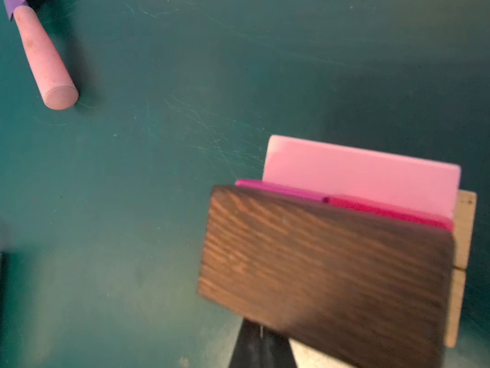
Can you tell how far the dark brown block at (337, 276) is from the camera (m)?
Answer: 0.070 metres
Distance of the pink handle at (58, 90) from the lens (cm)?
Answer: 24.3 centimetres
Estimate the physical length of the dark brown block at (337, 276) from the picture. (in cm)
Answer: 5.9 centimetres
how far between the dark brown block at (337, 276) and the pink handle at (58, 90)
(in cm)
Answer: 25.5 centimetres
